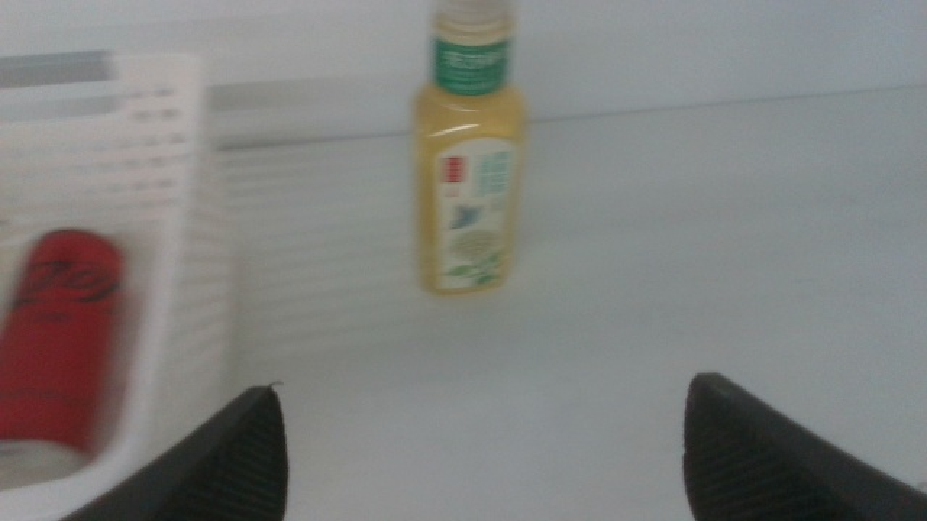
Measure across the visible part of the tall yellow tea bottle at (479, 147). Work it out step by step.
Actual size ~ 6.0 cm
Edges: (414, 147), (523, 147)
Size in pixels = 523 - 414 = 109 px
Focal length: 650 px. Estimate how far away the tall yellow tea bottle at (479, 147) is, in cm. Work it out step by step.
Depth = focal length * actual size / size in pixels = 650 * 6.0 / 109 = 35.8 cm
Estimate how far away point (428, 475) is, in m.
0.349
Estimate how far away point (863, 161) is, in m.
0.543
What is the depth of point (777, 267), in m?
0.456
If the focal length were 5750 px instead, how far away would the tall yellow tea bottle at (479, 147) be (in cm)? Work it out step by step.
Depth = focal length * actual size / size in pixels = 5750 * 6.0 / 109 = 316.5 cm
